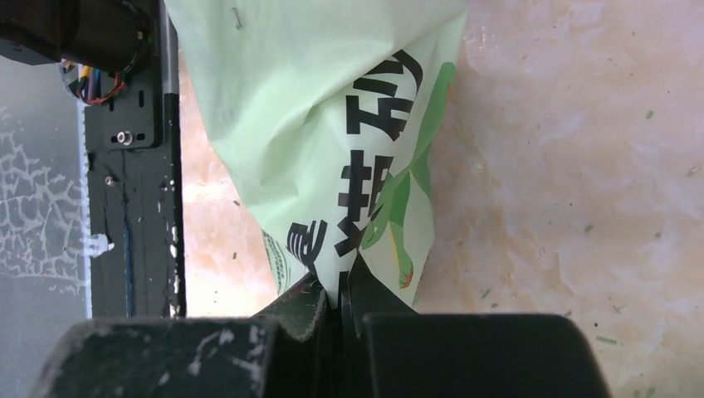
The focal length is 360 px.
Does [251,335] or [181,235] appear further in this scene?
[181,235]

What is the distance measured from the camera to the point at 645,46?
20.0 cm

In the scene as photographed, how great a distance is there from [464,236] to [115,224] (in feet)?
1.091

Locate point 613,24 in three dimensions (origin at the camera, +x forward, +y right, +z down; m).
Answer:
(0.205, 0.151, -0.102)

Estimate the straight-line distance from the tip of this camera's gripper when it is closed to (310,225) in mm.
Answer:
52

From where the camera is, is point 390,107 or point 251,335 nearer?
point 251,335

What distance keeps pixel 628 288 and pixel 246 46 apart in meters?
0.240

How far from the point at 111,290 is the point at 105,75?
8.39 inches

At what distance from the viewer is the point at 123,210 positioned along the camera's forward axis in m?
0.352

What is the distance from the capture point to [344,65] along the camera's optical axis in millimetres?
87

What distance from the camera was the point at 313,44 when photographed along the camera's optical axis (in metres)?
0.088

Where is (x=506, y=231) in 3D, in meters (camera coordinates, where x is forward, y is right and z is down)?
(0.231, 0.100, 0.020)

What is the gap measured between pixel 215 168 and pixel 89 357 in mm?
302

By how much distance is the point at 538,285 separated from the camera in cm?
22.5

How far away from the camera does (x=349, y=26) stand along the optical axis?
8.6 cm

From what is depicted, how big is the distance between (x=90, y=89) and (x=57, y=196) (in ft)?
0.417

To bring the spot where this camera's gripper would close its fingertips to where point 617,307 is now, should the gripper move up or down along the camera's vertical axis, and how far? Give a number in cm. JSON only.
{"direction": "down", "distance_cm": 4.2}

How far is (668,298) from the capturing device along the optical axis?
0.201 m

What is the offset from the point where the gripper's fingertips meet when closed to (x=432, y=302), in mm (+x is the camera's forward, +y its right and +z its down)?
(102, 60, 50)

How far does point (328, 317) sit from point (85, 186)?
404mm

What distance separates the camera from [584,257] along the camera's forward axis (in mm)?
216

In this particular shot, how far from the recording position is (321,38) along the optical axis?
88mm

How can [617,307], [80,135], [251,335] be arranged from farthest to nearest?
[80,135], [617,307], [251,335]

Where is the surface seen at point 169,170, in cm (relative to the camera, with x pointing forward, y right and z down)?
(33.3, -17.0, -2.9)

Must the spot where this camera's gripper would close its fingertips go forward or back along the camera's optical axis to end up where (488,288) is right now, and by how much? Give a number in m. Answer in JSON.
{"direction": "forward", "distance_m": 0.087}

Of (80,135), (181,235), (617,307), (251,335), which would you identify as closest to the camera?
(251,335)
